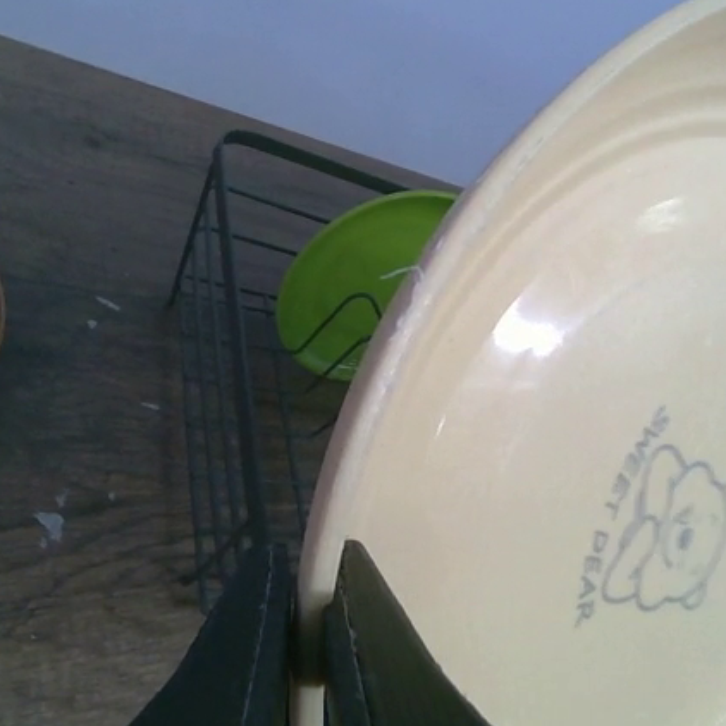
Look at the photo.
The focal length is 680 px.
[INFO] the rack at (x=284, y=429) distance along gripper axis: 28 cm
[INFO] the rack at (x=284, y=429) lateral side: Left
